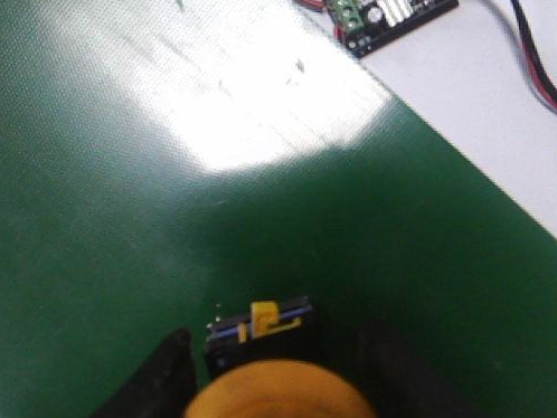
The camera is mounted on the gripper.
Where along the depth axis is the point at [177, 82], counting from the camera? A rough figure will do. ~161 mm.
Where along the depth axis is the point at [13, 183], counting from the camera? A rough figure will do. ~161 mm.
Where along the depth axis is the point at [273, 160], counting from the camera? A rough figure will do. ~162 mm.
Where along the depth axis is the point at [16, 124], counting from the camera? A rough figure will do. ~161 mm.
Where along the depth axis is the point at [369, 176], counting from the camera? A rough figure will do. ~162 mm.
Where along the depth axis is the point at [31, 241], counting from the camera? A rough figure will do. ~162 mm.
